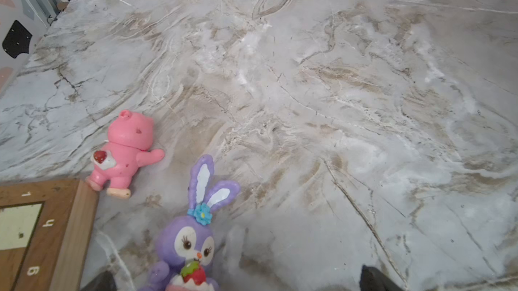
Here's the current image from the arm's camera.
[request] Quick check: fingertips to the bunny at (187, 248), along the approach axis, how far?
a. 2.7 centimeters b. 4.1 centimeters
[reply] b. 4.1 centimeters
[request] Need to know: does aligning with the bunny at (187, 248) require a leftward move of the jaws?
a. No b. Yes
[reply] b. Yes
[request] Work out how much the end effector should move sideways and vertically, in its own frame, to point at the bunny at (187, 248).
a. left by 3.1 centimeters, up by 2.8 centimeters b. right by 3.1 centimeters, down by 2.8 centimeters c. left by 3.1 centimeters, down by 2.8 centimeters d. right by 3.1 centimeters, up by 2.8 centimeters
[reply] c. left by 3.1 centimeters, down by 2.8 centimeters
